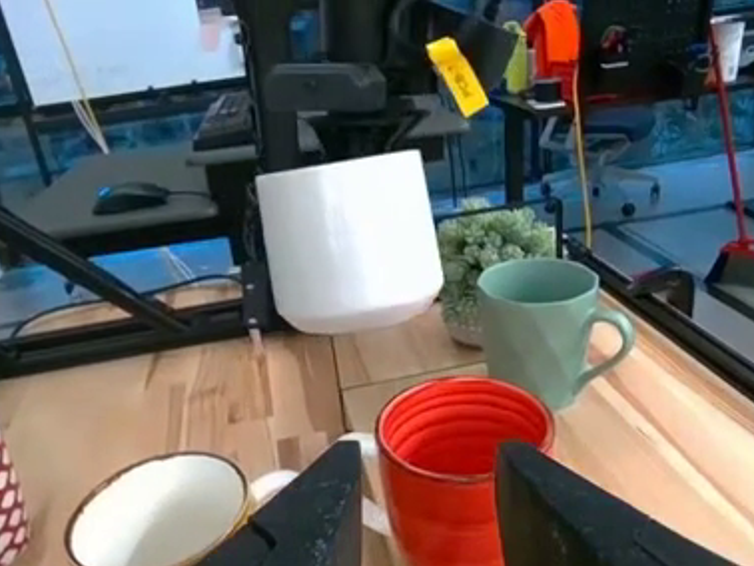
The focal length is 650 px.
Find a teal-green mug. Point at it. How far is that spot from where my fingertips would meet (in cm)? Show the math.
Where the fingertips would meet: pixel (435, 467), depth ≈ 10.9 cm
Teal-green mug: pixel (551, 323), depth ≈ 44.8 cm
Forward = object depth − fingertip depth = 44.8 − 10.9 = 33.9 cm
Right of the fingertips ≈ 11.3 cm
Down from the fingertips ≈ -4.1 cm
Distance = √(forward² + right² + down²) = √(33.9² + 11.3² + (-4.1)²) = 36.0 cm
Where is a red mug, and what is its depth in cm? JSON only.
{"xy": [465, 485], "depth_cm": 28.5}
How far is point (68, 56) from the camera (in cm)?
294.8
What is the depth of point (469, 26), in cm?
34.6
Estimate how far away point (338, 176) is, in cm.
32.4
